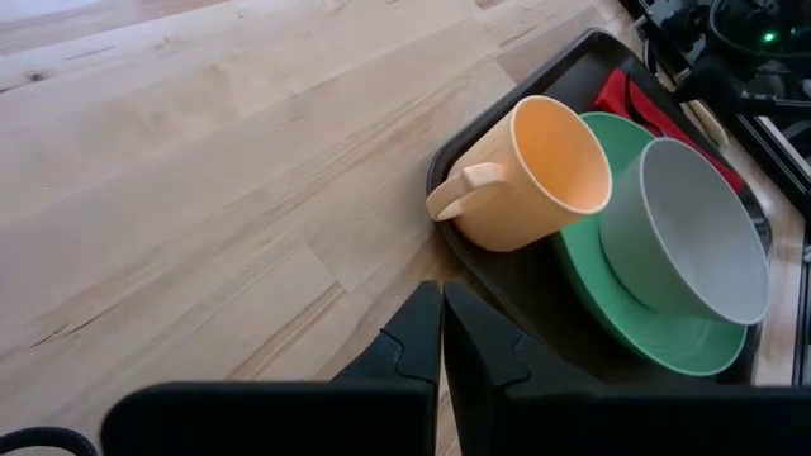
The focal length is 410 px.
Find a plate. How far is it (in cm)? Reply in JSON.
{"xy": [693, 343], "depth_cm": 36.1}
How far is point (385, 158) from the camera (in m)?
0.31
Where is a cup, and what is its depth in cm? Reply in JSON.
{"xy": [527, 183], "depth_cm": 24.8}
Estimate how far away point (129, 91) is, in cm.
24.3
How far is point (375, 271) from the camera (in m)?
0.27
